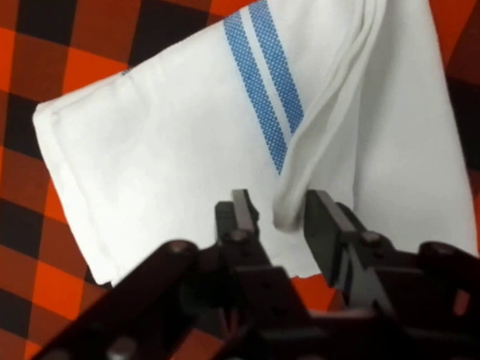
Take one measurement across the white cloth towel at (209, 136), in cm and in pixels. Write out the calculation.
Real size ≈ 23.0 cm
Edge pixels: (43, 159), (448, 104)
Apparent size = √((448 - 43)² + (159 - 104)²) = 409 px
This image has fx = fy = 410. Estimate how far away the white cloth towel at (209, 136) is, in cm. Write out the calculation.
Distance from the camera = focal length × real size / apparent size = 410 × 23.0 / 409 = 23.1 cm
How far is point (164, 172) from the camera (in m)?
0.24
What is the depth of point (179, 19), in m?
0.23
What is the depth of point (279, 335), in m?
0.08
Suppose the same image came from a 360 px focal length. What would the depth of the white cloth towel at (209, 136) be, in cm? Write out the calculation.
Distance from the camera = focal length × real size / apparent size = 360 × 23.0 / 409 = 20.2 cm
